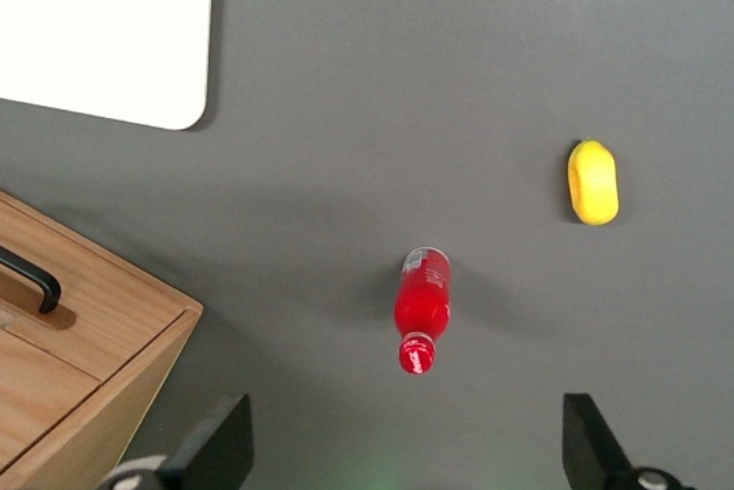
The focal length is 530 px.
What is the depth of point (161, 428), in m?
0.658
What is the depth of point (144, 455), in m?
0.671
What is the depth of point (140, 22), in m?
0.515
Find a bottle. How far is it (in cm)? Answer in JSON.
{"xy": [423, 294], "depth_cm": 48.3}
